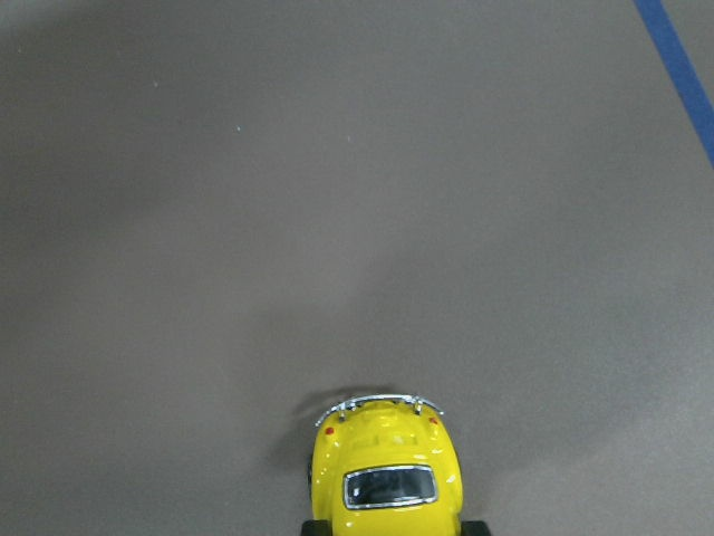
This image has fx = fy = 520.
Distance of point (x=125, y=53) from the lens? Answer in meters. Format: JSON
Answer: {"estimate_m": 0.195}
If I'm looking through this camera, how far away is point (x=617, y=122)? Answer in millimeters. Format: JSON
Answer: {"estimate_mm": 194}
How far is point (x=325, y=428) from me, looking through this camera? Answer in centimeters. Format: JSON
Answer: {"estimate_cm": 15.4}
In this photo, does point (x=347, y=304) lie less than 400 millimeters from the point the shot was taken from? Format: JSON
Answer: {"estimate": true}
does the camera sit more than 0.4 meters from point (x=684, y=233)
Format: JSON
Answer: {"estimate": false}
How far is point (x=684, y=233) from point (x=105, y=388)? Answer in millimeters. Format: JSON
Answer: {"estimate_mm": 213}
